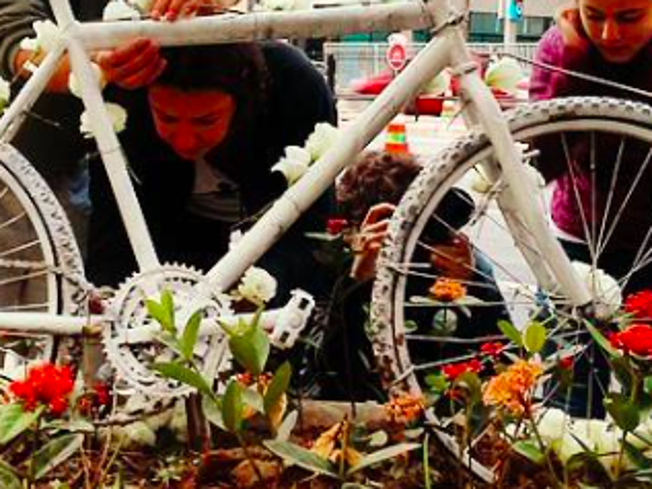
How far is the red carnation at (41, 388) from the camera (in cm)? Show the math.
Edge pixels: (8, 387), (74, 387)
Actual size ~ 11.3 cm
Size in pixels = 74 - 8 = 66 px
Focal length ~ 1190 px
Depth = focal length * actual size / size in pixels = 1190 * 11.3 / 66 = 203.7 cm
